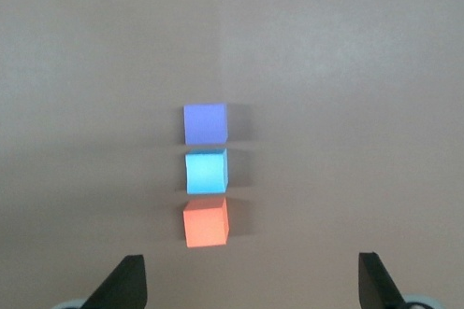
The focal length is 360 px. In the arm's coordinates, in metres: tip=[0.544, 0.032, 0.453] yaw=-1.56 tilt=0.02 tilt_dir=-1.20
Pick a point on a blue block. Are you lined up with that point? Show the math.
Blue block: at (206, 164)
Where the gripper would land: (262, 134)
Offset right in the picture ≈ -0.088 m
Offset up in the picture ≈ -0.039 m
Picture right, in the arm's axes = (cos(yaw), sin(yaw)) = (cos(-1.56), sin(-1.56)) = (0.011, -1.000)
Picture up, in the arm's axes = (-sin(yaw), cos(yaw)) = (1.000, 0.011)
Move = offset right × picture right + offset up × picture up = -0.088 × (0.011, -1.000) + (-0.039) × (1.000, 0.011) = (-0.040, 0.088) m
New position = tip + move = (0.544, 0.032) + (-0.040, 0.088) = (0.504, 0.120) m
Length of the move = √((-0.040)² + 0.088²) = 0.097 m
Lined up (within 0.02 m)? 0.097 ≥ 0.02, so no
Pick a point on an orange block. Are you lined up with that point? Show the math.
Orange block: at (204, 215)
Where the gripper would land: (262, 134)
Offset right in the picture ≈ -0.093 m
Offset up in the picture ≈ -0.120 m
Picture right, in the arm's axes = (cos(yaw), sin(yaw)) = (cos(-1.56), sin(-1.56)) = (0.011, -1.000)
Picture up, in the arm's axes = (-sin(yaw), cos(yaw)) = (1.000, 0.011)
Move = offset right × picture right + offset up × picture up = -0.093 × (0.011, -1.000) + (-0.120) × (1.000, 0.011) = (-0.121, 0.092) m
New position = tip + move = (0.544, 0.032) + (-0.121, 0.092) = (0.423, 0.124) m
Length of the move = √((-0.121)² + 0.092²) = 0.152 m
Lined up (within 0.02 m)? 0.152 ≥ 0.02, so no
